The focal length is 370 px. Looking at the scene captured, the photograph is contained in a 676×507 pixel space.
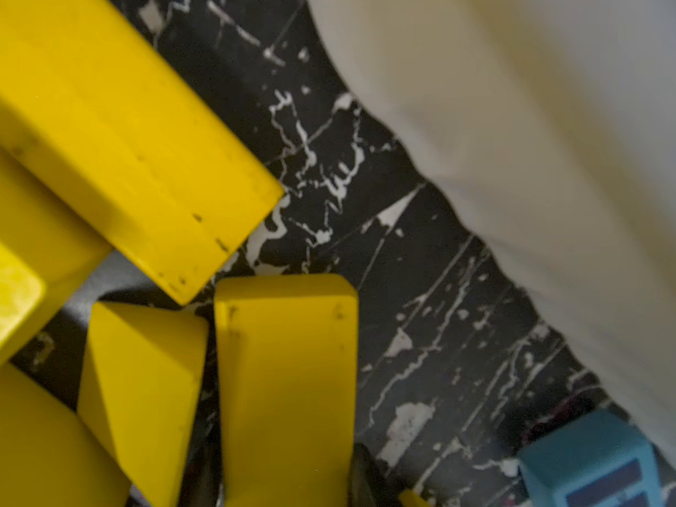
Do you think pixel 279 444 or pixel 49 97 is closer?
pixel 49 97

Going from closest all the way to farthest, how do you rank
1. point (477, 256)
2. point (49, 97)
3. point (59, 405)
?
point (49, 97), point (59, 405), point (477, 256)

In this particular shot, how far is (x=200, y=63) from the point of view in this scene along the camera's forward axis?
0.073 meters

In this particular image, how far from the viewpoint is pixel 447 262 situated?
9.9 centimetres

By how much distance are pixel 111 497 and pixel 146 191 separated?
63 mm

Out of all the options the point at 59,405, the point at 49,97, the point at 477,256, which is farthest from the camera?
the point at 477,256

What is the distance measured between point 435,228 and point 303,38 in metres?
0.051

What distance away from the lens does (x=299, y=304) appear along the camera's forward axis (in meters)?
0.076

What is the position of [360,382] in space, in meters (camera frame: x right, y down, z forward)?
(0.005, 0.031, 0.099)

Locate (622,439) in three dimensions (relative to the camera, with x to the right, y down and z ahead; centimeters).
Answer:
(7.3, 4.6, 11.0)

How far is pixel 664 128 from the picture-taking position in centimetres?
10.2

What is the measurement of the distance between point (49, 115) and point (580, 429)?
0.146 m

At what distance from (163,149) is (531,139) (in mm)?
81

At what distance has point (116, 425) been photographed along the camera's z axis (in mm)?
70

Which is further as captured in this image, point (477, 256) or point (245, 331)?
point (477, 256)

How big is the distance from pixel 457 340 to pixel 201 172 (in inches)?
3.03

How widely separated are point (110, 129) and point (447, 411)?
0.104 m

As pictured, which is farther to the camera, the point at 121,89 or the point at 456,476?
the point at 456,476

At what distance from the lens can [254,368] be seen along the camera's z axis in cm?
7.7

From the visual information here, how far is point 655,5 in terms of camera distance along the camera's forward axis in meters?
0.094

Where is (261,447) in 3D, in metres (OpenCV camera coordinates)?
(-0.017, 0.040, 0.080)

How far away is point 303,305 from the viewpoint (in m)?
0.076

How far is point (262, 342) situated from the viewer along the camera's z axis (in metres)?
0.076
